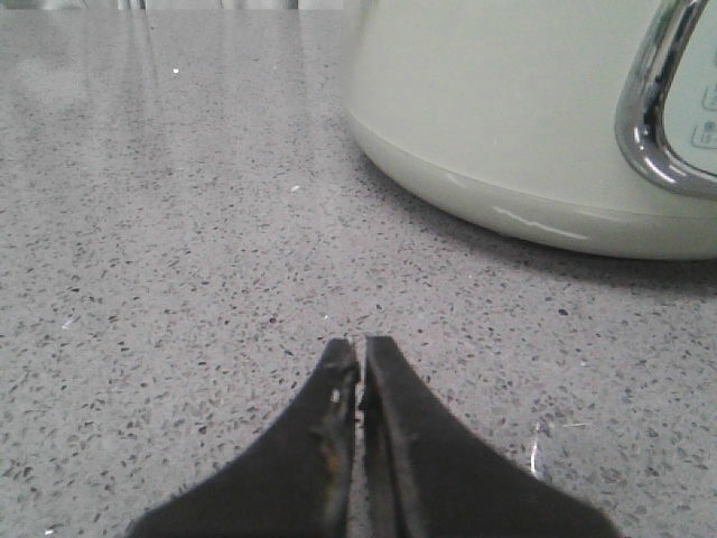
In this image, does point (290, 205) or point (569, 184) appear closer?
point (569, 184)

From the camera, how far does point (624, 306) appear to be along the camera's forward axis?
0.678ft

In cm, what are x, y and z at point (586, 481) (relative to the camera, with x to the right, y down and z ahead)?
(6.0, 6.2, 14.8)

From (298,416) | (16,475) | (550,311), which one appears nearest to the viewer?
(298,416)

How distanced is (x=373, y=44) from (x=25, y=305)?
0.162 meters

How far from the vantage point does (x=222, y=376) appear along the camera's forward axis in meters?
0.174

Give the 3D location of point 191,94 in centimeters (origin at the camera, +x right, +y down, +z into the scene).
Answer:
(-11.6, -10.4, 38.2)

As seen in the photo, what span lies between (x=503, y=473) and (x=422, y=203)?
0.680 ft

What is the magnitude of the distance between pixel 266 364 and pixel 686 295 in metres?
0.159

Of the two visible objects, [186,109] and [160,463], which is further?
[186,109]

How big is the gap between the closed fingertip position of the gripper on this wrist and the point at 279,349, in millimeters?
73

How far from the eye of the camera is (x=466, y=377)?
0.578 ft

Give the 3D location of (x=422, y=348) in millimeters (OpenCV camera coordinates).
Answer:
(21, 34, 186)

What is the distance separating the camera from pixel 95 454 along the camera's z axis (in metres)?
0.150

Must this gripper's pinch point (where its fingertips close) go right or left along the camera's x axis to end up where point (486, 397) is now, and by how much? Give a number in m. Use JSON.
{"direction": "right", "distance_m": 0.039}

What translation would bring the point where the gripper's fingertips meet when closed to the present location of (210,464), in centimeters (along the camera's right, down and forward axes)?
(-4.0, 2.5, 3.3)

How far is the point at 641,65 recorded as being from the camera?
0.523 ft

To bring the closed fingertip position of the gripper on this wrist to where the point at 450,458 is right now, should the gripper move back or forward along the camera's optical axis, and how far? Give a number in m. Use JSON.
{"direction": "back", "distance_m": 0.049}

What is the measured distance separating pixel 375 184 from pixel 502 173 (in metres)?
0.094

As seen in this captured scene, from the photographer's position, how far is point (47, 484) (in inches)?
5.62

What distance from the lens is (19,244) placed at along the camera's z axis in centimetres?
22.9

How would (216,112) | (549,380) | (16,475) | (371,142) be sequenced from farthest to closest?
1. (216,112)
2. (371,142)
3. (549,380)
4. (16,475)

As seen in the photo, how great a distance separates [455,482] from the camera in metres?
0.062

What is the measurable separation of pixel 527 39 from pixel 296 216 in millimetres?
125

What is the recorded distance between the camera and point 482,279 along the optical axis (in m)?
0.217

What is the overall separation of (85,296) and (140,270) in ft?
0.071

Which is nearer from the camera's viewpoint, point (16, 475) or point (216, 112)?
point (16, 475)
